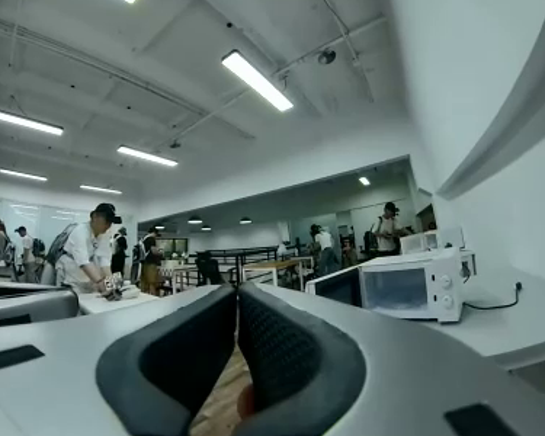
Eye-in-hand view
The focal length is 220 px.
What's the z-distance of the microwave at (416, 285) from the camera?
Options: 5.99 meters | 1.77 meters | 0.96 meters | 3.25 meters

0.96 meters

What's the z-distance of the surface at (297, 48) from the camera?
Options: 0.63 meters | 1.16 meters | 2.13 meters | 3.90 meters

2.13 meters

What's the z-distance of the surface at (398, 140) from the camera?
Options: 1.80 meters | 2.94 meters

2.94 meters

